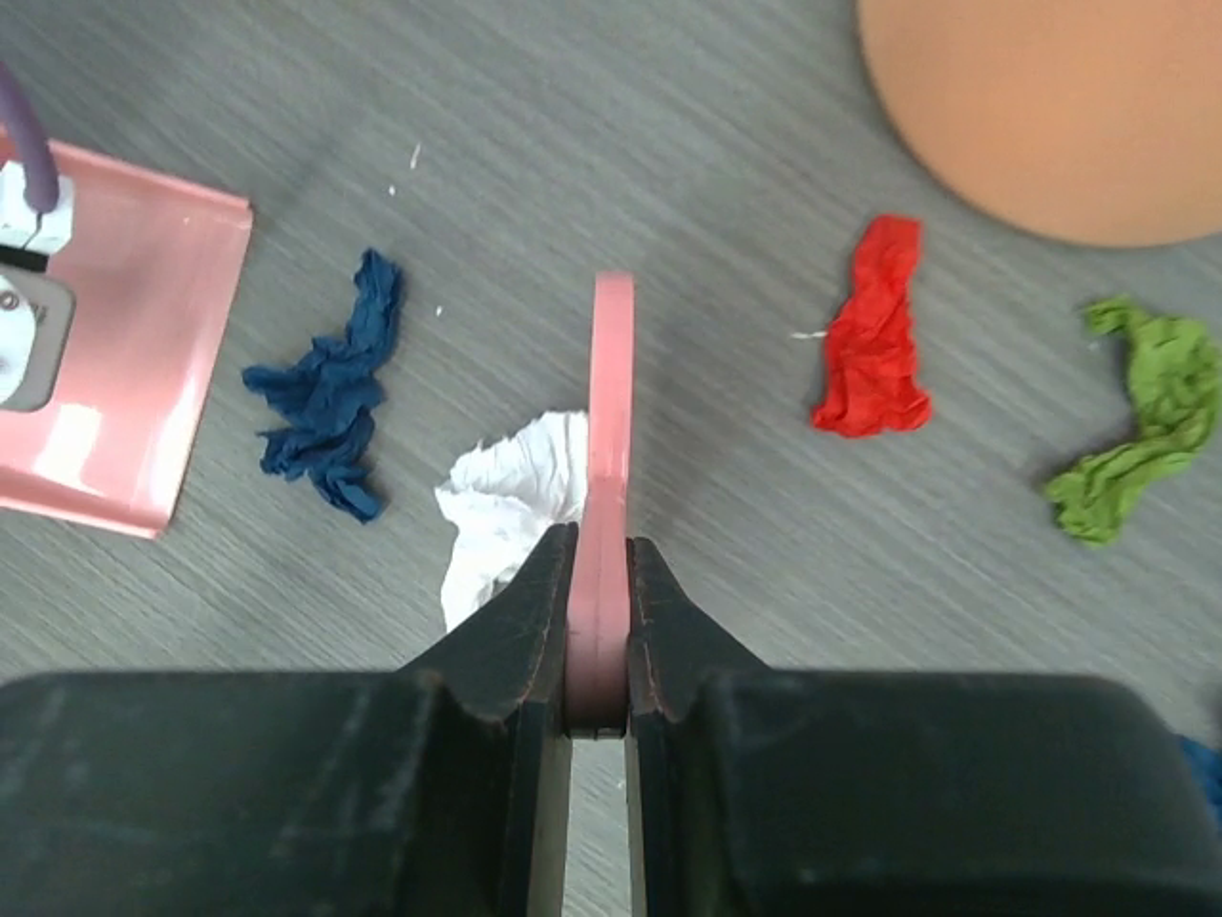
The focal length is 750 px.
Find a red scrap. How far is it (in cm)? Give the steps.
Location: (875, 396)
Edges: (871, 224), (871, 434)
Apparent size = 434 - 224 = 210 px
Actual size ~ 8.4 cm
Distance from the camera = focal length * actual size / apparent size = 750 * 8.4 / 210 = 30.0 cm
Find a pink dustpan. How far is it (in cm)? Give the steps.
Location: (149, 262)
Edges: (79, 520), (154, 175)
Apparent size = sqrt((154 - 79)**2 + (520 - 175)**2) = 353 px
Actual size ~ 14.9 cm
Distance from the camera = focal length * actual size / apparent size = 750 * 14.9 / 353 = 31.7 cm
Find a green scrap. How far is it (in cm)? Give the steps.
Location: (1173, 354)
Edges: (1110, 542), (1162, 318)
Apparent size = sqrt((1162 - 1110)**2 + (542 - 318)**2) = 230 px
Actual size ~ 9.0 cm
Distance from the camera = focal length * actual size / apparent size = 750 * 9.0 / 230 = 29.3 cm
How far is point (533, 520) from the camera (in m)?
0.304
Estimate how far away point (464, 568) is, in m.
0.301
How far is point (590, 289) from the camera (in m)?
0.311
